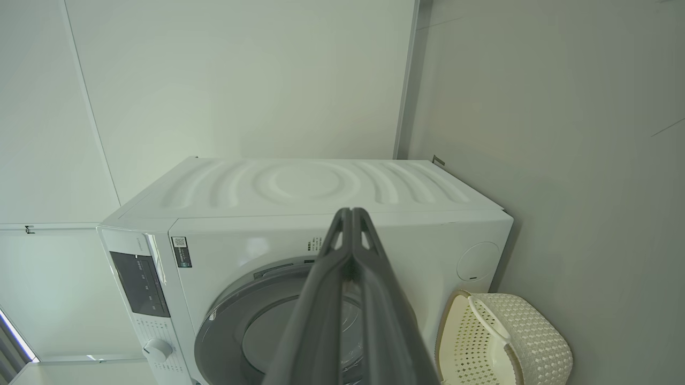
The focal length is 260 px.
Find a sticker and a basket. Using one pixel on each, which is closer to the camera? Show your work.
Sticker: at (179, 244), depth ≈ 44.8 cm
Basket: at (477, 362), depth ≈ 57.3 cm
Comparison: 44.8 < 57.3
Answer: sticker
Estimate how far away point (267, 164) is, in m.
0.746
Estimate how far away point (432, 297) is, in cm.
56.5
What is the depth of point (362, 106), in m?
0.980
